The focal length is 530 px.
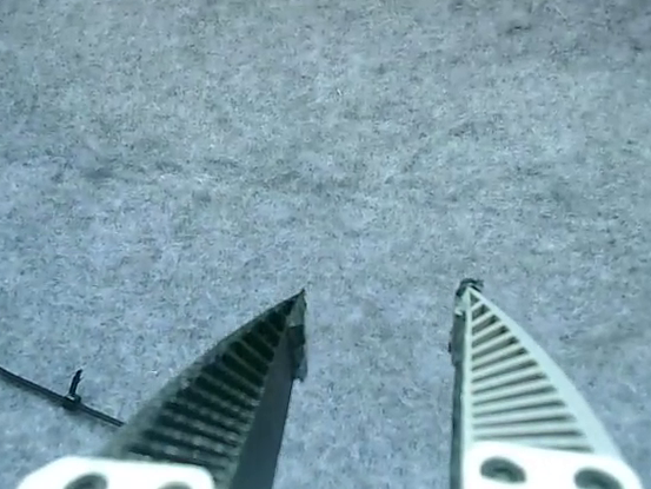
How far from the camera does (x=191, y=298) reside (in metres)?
0.20

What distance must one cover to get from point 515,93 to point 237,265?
12.9 cm

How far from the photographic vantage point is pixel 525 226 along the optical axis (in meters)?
0.20

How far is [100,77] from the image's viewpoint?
0.753 feet

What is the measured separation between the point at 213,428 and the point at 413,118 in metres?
0.16

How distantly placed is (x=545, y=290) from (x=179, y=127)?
0.16m

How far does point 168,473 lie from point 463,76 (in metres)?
0.19

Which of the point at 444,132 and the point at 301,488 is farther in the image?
the point at 444,132

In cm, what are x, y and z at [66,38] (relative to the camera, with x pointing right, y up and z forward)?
(-11.6, 9.2, 23.7)

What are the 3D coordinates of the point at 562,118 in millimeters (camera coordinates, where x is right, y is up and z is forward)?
(92, 49, 206)

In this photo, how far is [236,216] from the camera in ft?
0.68

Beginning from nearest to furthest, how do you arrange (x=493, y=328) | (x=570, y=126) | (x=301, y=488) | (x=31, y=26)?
(x=493, y=328), (x=301, y=488), (x=570, y=126), (x=31, y=26)

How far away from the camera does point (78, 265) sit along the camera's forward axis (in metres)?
0.21

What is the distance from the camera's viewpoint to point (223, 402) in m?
0.10

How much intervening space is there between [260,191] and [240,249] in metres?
0.02

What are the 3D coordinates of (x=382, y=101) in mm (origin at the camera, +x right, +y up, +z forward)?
(23, 58, 215)

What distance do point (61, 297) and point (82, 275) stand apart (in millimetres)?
11

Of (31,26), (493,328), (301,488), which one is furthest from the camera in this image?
(31,26)

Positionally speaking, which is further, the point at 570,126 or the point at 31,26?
the point at 31,26

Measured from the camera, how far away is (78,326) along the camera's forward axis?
0.658 ft

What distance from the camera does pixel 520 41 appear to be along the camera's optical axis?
217 mm

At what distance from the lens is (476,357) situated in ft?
0.34

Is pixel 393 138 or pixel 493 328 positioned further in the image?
pixel 393 138
